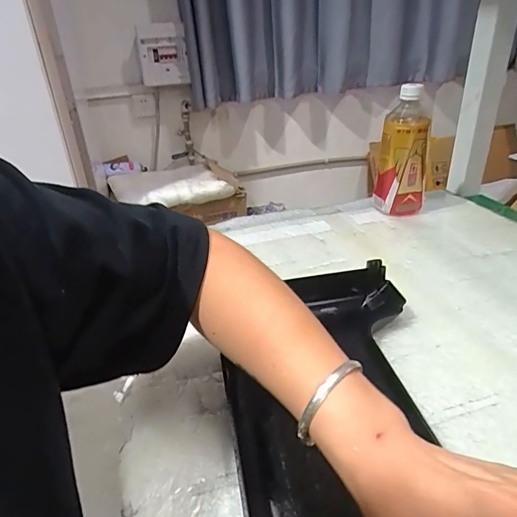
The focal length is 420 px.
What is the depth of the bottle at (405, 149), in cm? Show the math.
Edge pixels: (415, 83), (395, 216)
Real span ≈ 19.9 cm
Apparent span = √((415 - 395)² + (216 - 83)²) = 134 px
Depth = focal length × real span / apparent span = 420 × 19.9 / 134 = 62.4 cm
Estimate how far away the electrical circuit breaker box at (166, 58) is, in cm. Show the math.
Edge pixels: (157, 22), (166, 86)
Real span ≈ 23.0 cm
Apparent span = √((166 - 157)² + (86 - 22)²) = 65 px
Depth = focal length × real span / apparent span = 420 × 23.0 / 65 = 148.6 cm
